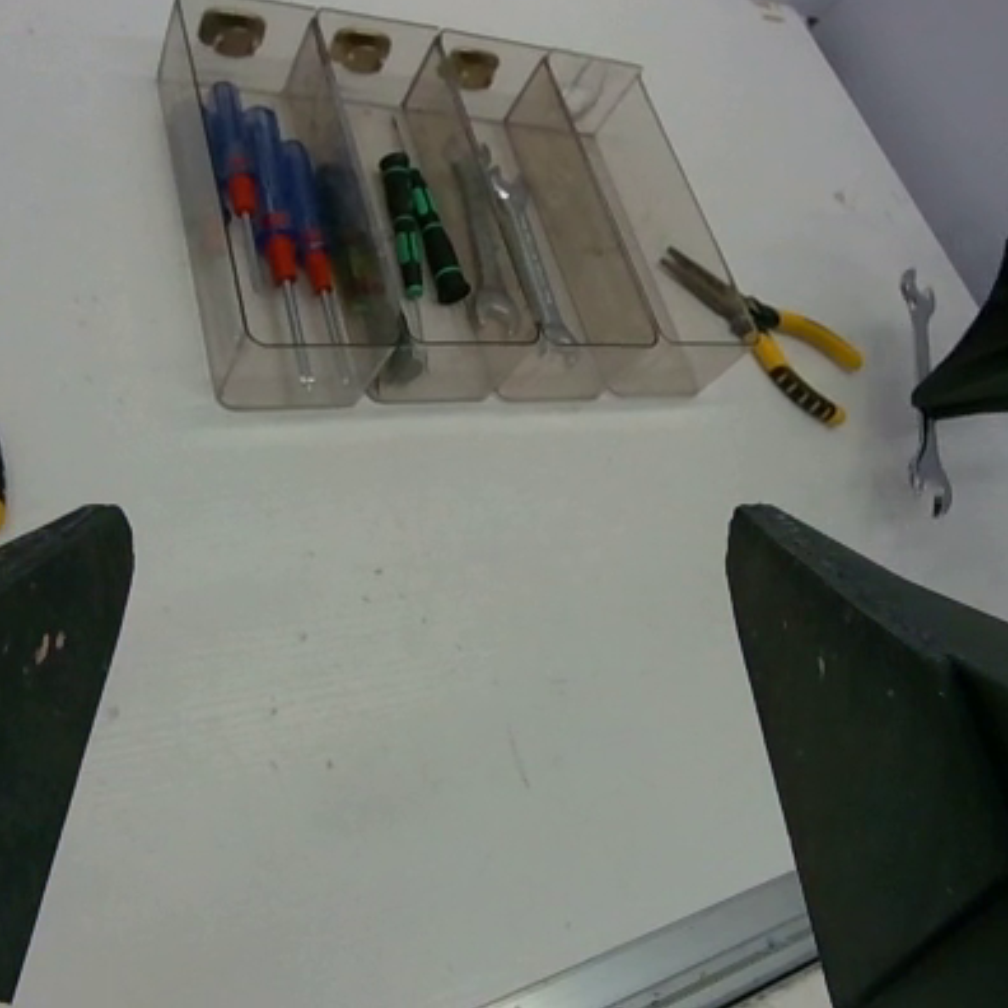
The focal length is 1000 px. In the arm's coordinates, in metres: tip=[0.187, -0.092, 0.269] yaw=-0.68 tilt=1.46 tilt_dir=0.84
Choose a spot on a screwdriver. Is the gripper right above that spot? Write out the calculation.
Screwdriver: at (222, 120)
Where the gripper would land: (140, 833)
Gap right in the picture: about -0.020 m (as if seen from straight overhead; perspective puts the point's pixel right of the landing spot)
Gap up in the picture: about 0.360 m
Picture right, in the arm's axes = (cos(yaw), sin(yaw)) = (cos(-0.68), sin(-0.68)) = (0.778, -0.629)
Picture up, in the arm's axes = (-sin(yaw), cos(yaw)) = (0.629, 0.778)
Move = gap right * picture right + gap up * picture up = -0.020 * (0.778, -0.629) + 0.360 * (0.629, 0.778) = (0.211, 0.293) m
Goal = tip + move = (0.187, -0.092) + (0.211, 0.293) = (0.398, 0.201) m
Length of the move = sqrt(0.211^2 + 0.293^2) = 0.361 m
Lined up (within 0.02 m)? 0.361 >= 0.02, so no
